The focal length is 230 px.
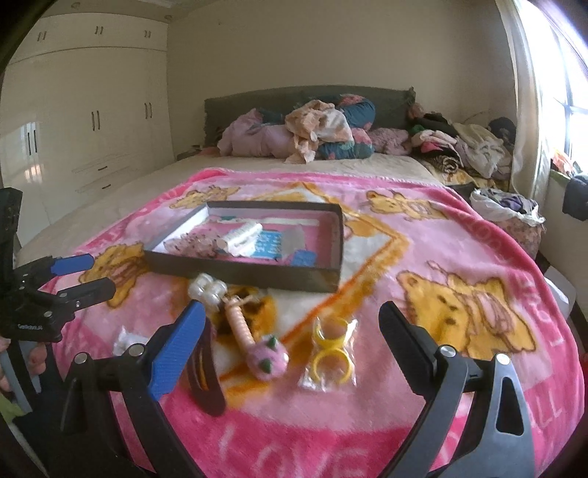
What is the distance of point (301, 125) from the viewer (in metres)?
1.164

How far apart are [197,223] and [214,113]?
7.184 ft

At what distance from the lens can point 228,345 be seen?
21.2 centimetres

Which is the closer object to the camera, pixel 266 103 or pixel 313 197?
pixel 313 197

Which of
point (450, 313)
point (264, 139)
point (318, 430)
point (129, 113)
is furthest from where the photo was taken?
point (129, 113)

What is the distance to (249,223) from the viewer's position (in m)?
0.363

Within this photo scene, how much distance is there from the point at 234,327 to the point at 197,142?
2853 mm

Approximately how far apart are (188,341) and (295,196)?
0.542m

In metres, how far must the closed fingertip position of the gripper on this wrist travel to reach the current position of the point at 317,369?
0.096

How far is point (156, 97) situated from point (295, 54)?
1.813m

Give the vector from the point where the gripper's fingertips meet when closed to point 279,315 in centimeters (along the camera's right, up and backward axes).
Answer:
(-1.5, -4.5, -11.3)

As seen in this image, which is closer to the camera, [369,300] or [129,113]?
[369,300]

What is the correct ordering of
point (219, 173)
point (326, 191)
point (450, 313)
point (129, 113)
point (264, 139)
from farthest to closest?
point (129, 113) → point (264, 139) → point (219, 173) → point (326, 191) → point (450, 313)

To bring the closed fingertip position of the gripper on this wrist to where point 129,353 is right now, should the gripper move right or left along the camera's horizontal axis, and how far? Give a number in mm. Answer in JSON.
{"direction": "left", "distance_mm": 65}

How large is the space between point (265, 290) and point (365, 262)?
5.97 inches

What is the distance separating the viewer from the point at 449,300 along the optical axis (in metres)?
0.228

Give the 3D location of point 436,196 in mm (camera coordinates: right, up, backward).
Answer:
(439, 136, -575)

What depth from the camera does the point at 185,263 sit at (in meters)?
0.290

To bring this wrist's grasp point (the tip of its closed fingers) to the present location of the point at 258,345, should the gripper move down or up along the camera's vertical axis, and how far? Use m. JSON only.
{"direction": "down", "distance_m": 0.056}

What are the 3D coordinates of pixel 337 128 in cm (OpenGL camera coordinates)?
(25.4, 63.9, -113.9)

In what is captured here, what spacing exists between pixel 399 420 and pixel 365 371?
0.198ft

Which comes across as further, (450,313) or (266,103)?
(266,103)

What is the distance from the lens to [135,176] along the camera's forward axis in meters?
2.113

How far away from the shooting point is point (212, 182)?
77.0 cm

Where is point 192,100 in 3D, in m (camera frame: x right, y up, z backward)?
(-1.251, 1.760, -2.217)

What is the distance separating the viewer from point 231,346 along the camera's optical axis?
0.211 m

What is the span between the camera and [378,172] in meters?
0.924
